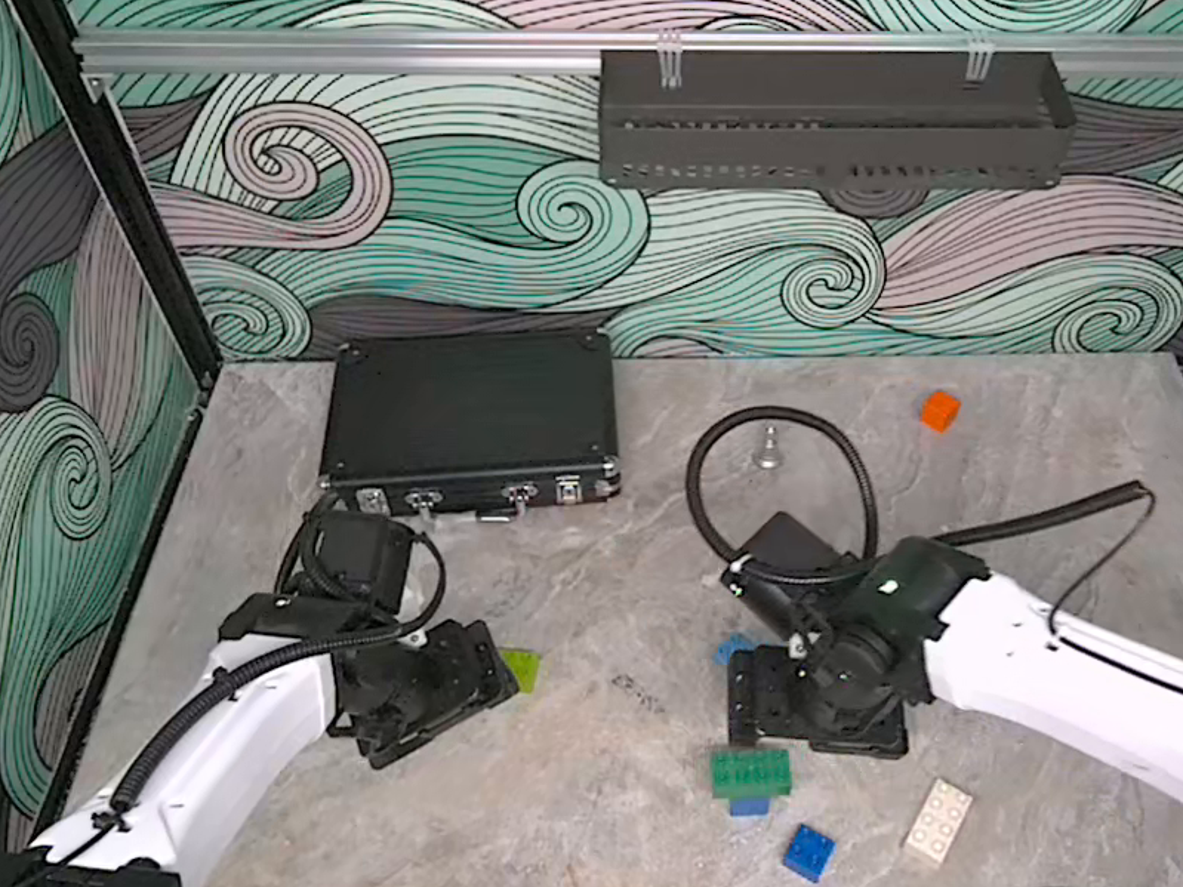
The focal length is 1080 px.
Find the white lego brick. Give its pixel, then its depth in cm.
(942, 810), 88.4 cm
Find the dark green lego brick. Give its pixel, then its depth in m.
(735, 775), 0.866 m
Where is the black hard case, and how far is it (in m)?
(545, 425), 1.105 m
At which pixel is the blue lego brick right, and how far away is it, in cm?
(807, 852), 86.1 cm
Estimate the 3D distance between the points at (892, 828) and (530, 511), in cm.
45.6
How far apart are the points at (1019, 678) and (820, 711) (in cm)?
19.3
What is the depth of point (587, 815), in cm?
90.1
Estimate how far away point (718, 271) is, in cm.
119.1
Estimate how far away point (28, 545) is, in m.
0.94
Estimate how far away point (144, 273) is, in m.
1.14
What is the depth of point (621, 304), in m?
1.21
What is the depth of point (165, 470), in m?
1.20
